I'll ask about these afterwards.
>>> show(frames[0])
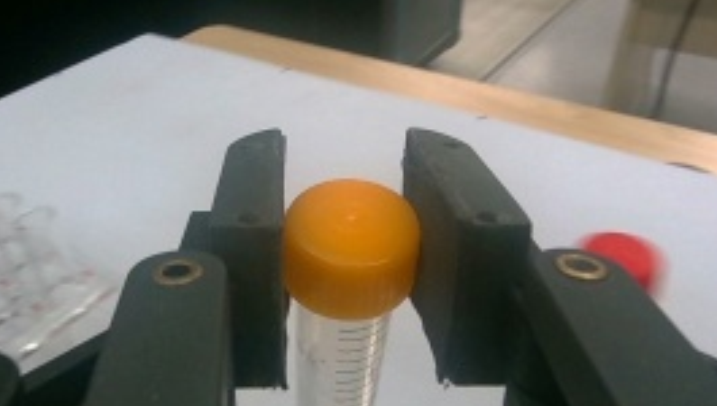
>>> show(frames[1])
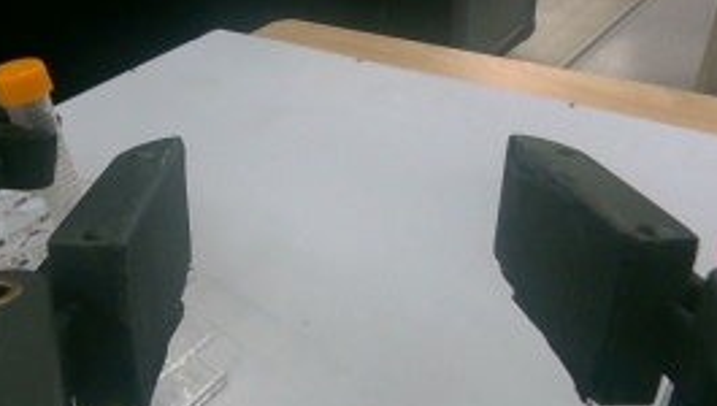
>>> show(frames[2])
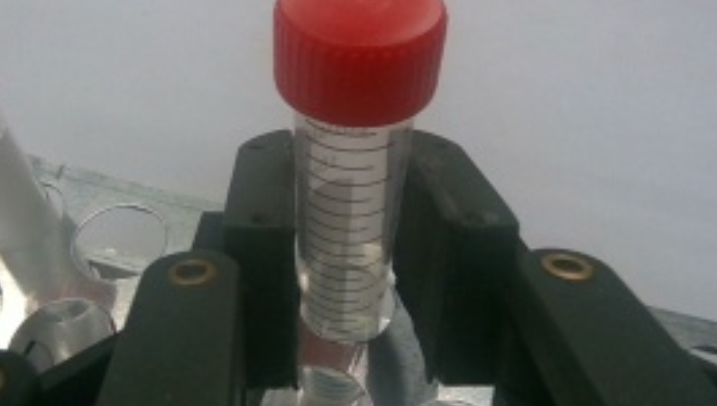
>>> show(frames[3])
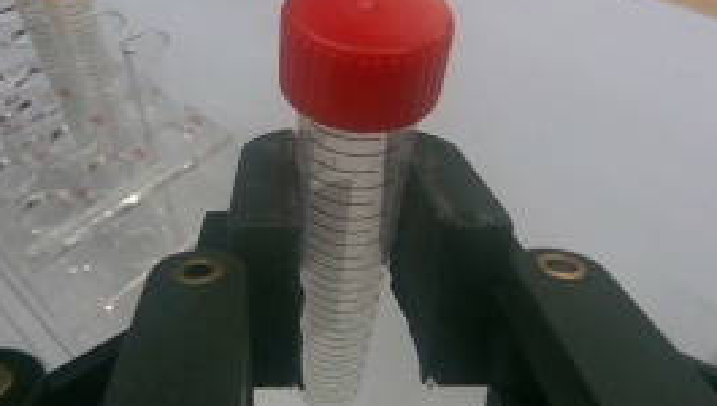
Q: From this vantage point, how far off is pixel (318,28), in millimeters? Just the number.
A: 61
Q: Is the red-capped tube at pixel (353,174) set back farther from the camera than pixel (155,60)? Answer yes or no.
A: No
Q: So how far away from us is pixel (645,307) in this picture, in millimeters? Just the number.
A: 251
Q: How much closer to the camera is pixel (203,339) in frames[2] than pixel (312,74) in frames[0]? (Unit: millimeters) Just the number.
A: 540
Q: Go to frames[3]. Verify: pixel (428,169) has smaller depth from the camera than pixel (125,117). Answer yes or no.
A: Yes
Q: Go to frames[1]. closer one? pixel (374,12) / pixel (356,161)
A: pixel (356,161)
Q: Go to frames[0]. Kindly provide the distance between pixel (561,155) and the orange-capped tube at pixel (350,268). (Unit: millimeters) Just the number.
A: 399
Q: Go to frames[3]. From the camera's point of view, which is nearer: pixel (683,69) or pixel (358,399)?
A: pixel (358,399)
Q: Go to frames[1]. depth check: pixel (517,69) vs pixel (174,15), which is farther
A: pixel (174,15)
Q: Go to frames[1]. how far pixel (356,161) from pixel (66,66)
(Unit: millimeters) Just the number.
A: 857
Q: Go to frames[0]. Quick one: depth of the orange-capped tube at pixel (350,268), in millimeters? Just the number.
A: 85
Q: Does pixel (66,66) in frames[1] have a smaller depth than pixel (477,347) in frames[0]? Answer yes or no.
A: No
